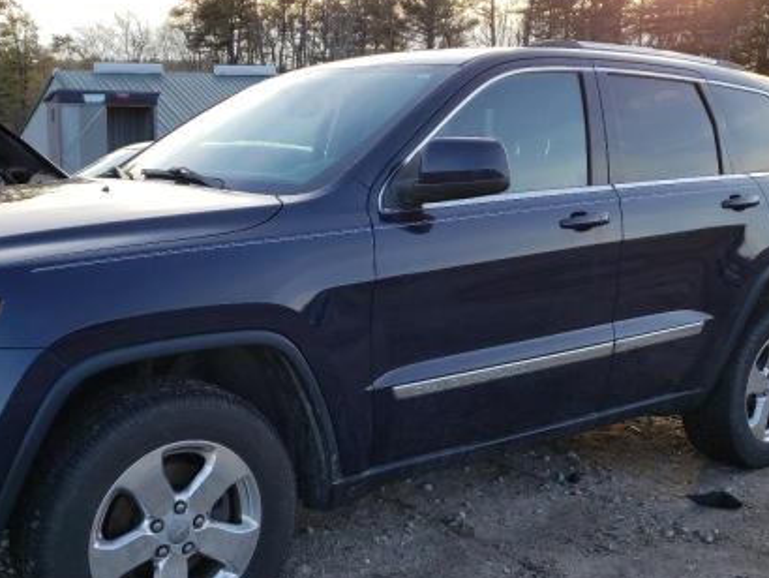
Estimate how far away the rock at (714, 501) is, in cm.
387.1
